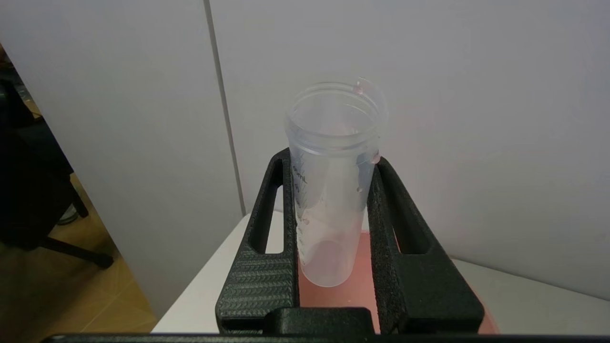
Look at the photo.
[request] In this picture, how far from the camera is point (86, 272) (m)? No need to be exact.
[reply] 1.22
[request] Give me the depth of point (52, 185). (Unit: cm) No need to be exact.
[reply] 92
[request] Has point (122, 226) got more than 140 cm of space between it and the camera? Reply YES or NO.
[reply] NO
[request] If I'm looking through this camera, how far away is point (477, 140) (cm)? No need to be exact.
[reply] 24
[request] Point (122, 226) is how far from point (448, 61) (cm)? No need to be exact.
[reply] 65
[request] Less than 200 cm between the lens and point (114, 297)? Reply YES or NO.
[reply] YES
